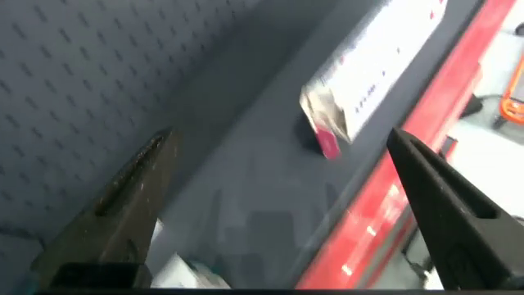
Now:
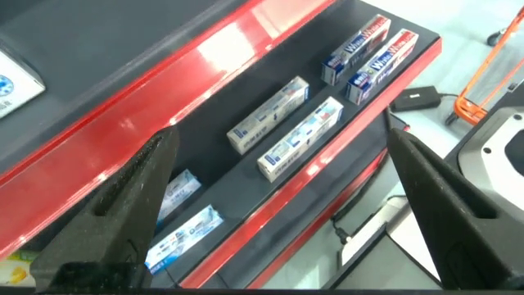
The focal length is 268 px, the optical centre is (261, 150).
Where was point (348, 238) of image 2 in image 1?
[425, 272]
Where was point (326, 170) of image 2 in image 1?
hidden
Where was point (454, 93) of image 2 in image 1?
[495, 94]
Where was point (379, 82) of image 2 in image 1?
hidden
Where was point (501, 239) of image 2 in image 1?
on the gripper
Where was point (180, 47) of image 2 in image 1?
[329, 239]
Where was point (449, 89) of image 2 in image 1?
[488, 90]
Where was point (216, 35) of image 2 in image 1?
[352, 219]
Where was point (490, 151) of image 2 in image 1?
out of view
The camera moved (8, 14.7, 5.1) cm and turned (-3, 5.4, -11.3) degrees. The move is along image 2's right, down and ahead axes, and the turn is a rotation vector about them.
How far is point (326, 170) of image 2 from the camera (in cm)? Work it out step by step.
In image 1: hidden, so can't triangulate
Estimated depth: about 98.9 cm
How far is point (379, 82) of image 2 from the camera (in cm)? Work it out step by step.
In image 1: hidden, so can't triangulate
Estimated depth: about 66.3 cm
